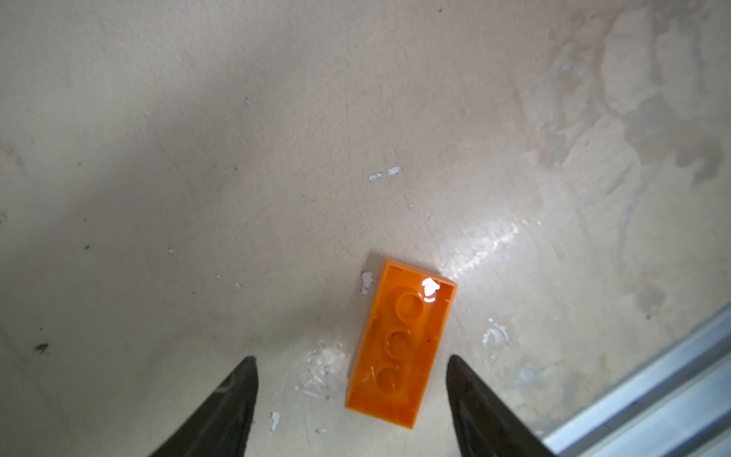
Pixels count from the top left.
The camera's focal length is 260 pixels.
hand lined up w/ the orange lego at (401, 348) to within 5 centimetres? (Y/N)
Y
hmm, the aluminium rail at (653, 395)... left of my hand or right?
The aluminium rail at (653, 395)? right.
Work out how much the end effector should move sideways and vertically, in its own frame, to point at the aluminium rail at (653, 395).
It's 14.5 centimetres to the right and 3.7 centimetres down in the gripper's frame.
